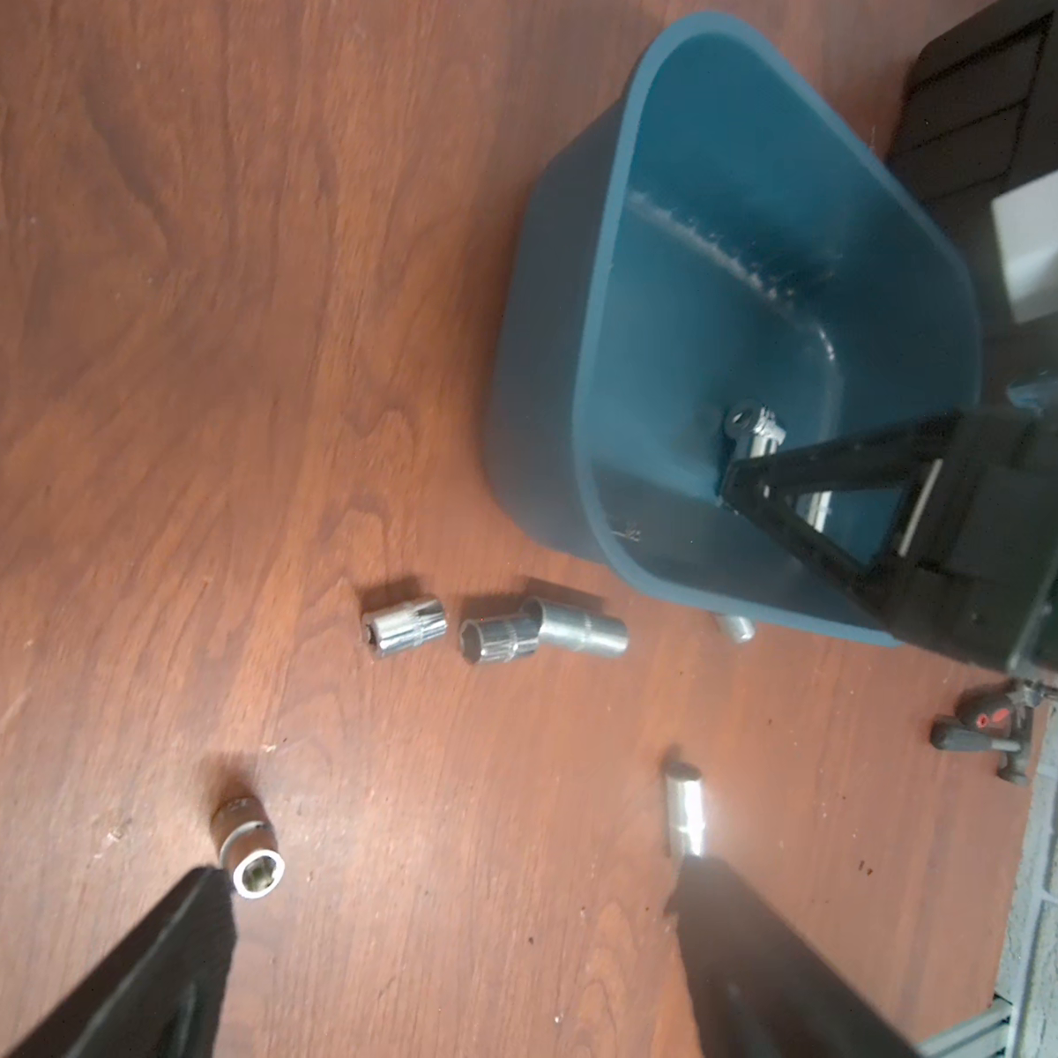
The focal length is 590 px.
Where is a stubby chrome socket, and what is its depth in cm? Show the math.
Position in the image: (412, 622)
Opposite edges: (366, 637), (445, 614)
Span in pixels = √((445 - 366)² + (637 - 614)²) = 82 px
Real span ≈ 2.8 cm
Depth = focal length · real span / span in pixels = 590 · 2.8 / 82 = 20.1 cm
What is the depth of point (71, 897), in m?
0.166
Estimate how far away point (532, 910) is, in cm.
25.6
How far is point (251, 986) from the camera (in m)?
0.195
